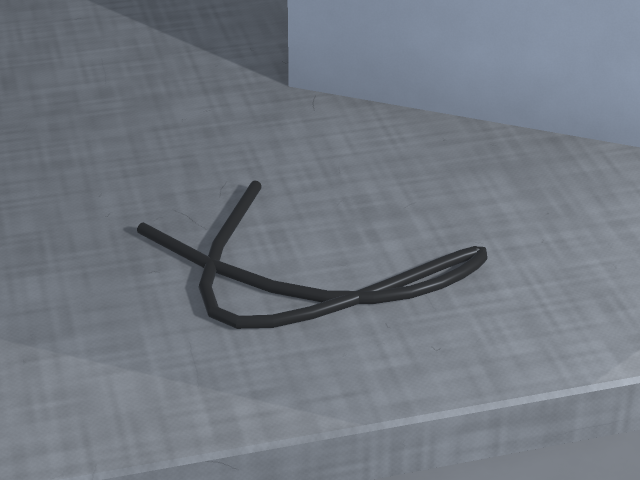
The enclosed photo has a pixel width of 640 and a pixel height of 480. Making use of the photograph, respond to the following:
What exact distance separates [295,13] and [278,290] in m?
0.194

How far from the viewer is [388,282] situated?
0.648 m

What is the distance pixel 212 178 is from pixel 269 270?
83 mm

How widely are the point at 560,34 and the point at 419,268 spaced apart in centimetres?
15.7

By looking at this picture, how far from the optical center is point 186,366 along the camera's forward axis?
0.609 metres

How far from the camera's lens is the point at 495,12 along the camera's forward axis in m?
0.740

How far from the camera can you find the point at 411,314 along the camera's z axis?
25.13 inches

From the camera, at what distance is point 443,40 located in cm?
75.8

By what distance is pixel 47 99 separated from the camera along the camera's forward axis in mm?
794

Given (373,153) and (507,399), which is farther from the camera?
(373,153)

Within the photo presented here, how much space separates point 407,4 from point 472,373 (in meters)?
0.229

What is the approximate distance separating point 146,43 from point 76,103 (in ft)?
0.249

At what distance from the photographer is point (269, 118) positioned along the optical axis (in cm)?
77.7

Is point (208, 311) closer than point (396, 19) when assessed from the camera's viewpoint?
Yes

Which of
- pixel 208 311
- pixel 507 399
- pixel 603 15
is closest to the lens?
pixel 507 399

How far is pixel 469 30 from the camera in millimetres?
750

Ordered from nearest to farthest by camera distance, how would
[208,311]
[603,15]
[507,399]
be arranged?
[507,399]
[208,311]
[603,15]

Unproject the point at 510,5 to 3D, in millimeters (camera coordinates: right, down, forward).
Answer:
(94, -116, 735)

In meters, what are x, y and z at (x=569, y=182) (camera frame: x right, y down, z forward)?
(0.122, -0.028, 0.726)

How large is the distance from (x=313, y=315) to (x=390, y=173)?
0.125 m

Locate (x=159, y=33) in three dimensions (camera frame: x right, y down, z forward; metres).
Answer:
(-0.093, -0.119, 0.858)

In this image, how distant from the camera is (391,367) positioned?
60.9 centimetres

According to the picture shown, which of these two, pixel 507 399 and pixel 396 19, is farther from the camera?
pixel 396 19
